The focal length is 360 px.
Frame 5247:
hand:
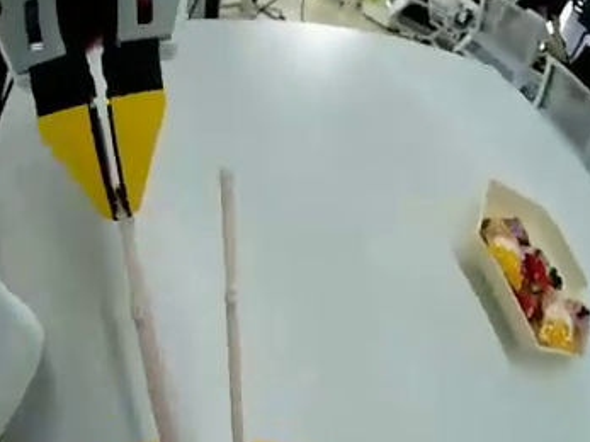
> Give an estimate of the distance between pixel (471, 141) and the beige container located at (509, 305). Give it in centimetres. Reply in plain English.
approx 29.5 centimeters
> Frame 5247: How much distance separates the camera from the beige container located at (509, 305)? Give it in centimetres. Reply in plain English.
27.2 centimeters, roughly.
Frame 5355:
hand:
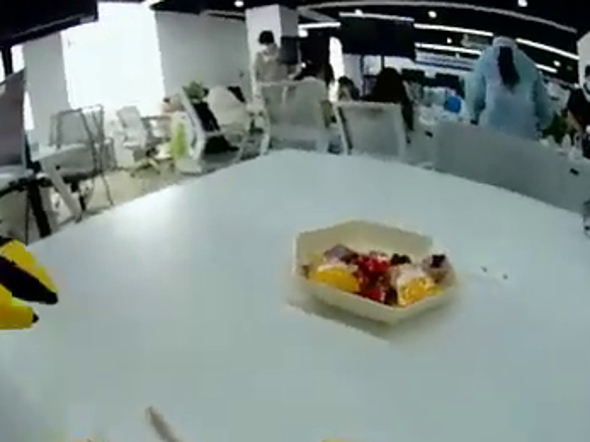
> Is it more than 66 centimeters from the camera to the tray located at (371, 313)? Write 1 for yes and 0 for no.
0
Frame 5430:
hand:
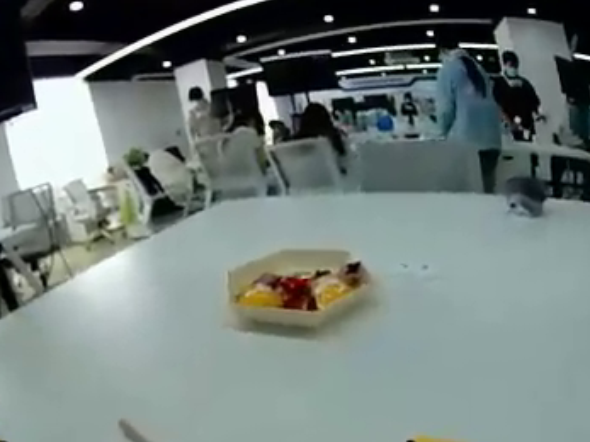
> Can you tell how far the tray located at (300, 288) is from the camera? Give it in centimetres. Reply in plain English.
Close to 46.6 centimeters.
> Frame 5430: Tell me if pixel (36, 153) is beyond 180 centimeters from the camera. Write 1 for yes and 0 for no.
1
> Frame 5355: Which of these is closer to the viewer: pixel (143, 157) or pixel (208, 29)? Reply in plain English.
Looks like pixel (143, 157).
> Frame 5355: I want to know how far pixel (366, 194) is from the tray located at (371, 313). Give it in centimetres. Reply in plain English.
Somewhere around 45.4 centimeters.
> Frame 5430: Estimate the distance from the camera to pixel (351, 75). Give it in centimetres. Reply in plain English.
I'd estimate 623.7 centimeters.
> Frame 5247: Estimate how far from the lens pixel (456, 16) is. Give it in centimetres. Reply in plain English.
Around 254.8 centimeters.
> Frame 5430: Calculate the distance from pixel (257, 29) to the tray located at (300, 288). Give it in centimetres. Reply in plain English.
About 588.3 centimeters.
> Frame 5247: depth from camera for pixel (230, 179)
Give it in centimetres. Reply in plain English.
Estimated at 28.2 centimeters.
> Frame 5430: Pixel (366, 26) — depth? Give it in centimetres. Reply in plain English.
Maybe 510.8 centimeters.
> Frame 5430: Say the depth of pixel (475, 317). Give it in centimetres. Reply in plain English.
About 39.8 centimeters.
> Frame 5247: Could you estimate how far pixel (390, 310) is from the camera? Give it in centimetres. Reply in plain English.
Somewhere near 25.5 centimeters.
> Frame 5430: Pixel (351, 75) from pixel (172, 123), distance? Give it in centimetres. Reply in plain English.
Around 341.4 centimeters, point to point.
